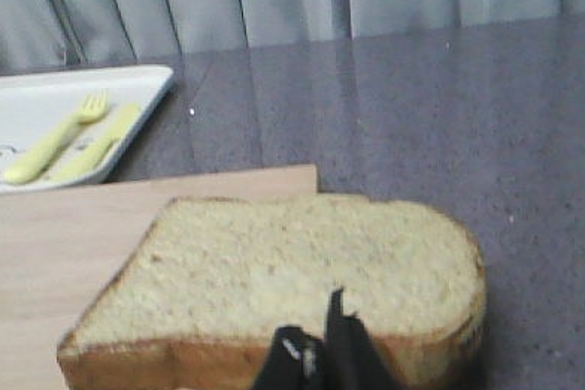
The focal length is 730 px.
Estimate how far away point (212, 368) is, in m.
0.243
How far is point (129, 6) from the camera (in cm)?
75.4
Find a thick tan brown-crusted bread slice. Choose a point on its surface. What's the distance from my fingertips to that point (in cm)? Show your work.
Where the fingertips would meet: at (326, 380), depth ≈ 11.7 cm
Thick tan brown-crusted bread slice: at (224, 271), depth ≈ 28.2 cm
Ahead = object depth - fingertip depth = 28.2 - 11.7 = 16.5 cm
Right of the fingertips ≈ -3.5 cm
Down from the fingertips ≈ 0.4 cm
Straight-line distance = sqrt(ahead^2 + right^2 + down^2) = sqrt(16.5^2 + (-3.5)^2 + 0.4^2) = 16.9 cm
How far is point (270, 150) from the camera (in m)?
0.492
